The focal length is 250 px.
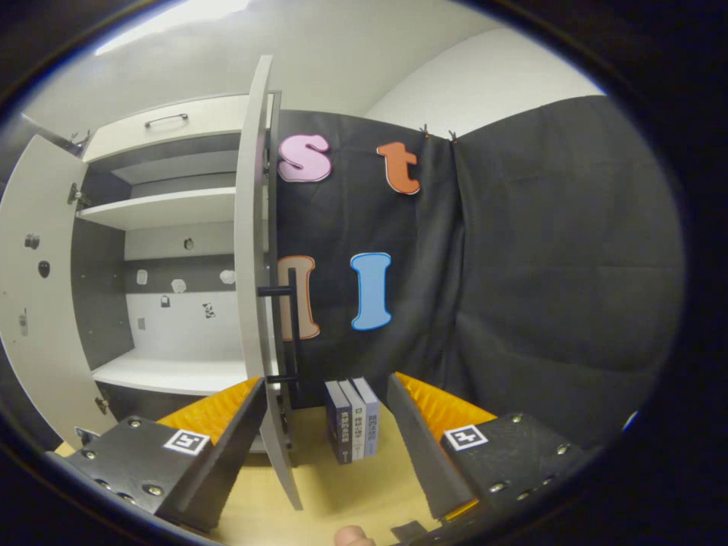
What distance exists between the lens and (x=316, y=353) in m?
0.807

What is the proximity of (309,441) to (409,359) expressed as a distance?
515 mm

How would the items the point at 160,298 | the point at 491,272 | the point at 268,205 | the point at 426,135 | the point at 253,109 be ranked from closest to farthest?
the point at 253,109 < the point at 268,205 < the point at 160,298 < the point at 491,272 < the point at 426,135

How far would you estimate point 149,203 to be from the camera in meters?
0.353

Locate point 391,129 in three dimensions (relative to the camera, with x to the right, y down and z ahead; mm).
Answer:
(158, -746, 933)

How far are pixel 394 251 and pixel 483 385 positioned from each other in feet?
2.241

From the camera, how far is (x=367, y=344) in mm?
870

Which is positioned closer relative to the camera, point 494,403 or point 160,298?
point 160,298

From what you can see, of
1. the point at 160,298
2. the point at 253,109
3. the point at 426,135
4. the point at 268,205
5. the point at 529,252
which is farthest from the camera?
the point at 426,135

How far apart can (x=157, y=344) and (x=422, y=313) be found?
0.927 m

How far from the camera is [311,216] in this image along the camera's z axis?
792 mm

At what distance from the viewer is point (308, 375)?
31.56 inches

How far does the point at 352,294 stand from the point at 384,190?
0.458m

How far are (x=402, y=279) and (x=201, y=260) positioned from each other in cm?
68.5

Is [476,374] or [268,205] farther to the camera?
[476,374]

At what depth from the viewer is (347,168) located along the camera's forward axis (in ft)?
2.770

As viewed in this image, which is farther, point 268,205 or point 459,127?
point 459,127

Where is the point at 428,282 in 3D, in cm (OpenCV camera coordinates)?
(23.8, 3.8, 86.0)

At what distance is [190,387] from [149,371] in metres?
0.156

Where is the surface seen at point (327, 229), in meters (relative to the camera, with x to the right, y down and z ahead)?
(-0.123, -0.170, 0.809)

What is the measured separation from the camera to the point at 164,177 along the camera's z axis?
1.687ft

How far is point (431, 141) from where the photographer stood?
3.116 ft

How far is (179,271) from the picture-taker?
57.2 cm
